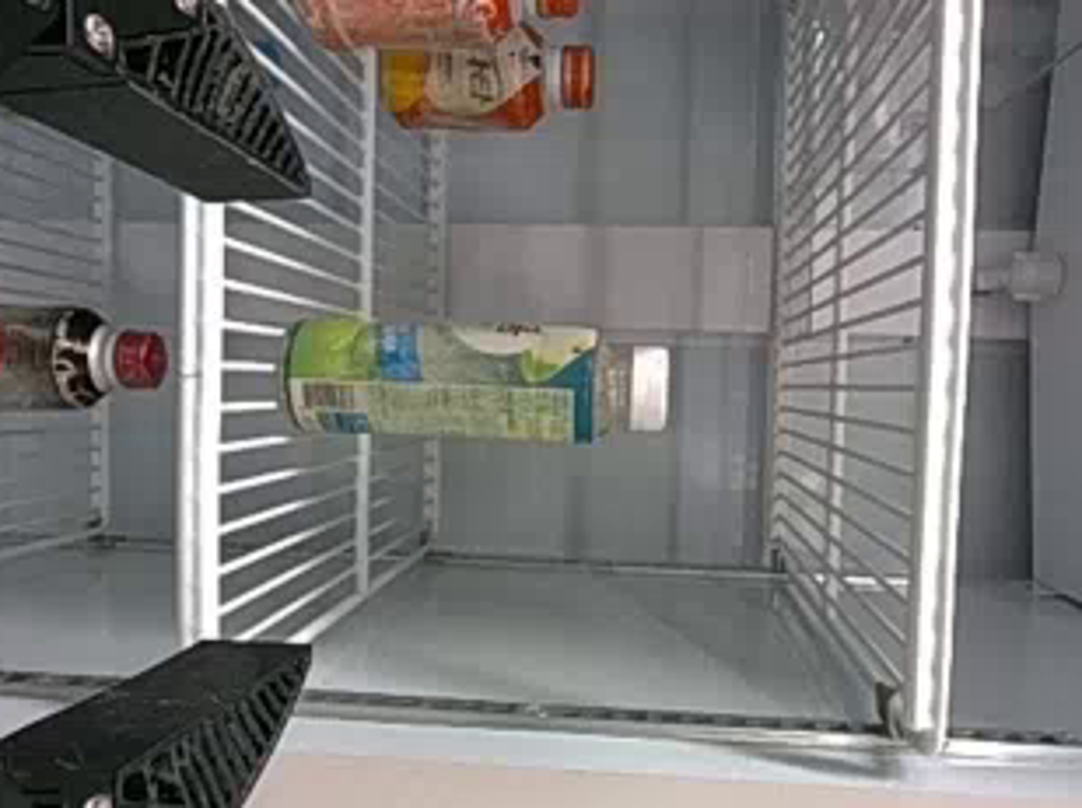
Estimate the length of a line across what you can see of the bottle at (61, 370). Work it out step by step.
Physical span ~ 6.1 cm
Edges: (61, 309), (61, 407)
Span in pixels = 407 - 309 = 98 px
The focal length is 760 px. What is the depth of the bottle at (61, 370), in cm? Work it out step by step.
Depth = focal length * physical span / span in pixels = 760 * 6.1 / 98 = 47.3 cm
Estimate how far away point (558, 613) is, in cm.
47.9
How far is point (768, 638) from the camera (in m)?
0.444
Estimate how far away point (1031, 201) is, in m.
0.591
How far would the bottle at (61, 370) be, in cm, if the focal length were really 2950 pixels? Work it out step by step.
Depth = focal length * physical span / span in pixels = 2950 * 6.1 / 98 = 183.6 cm
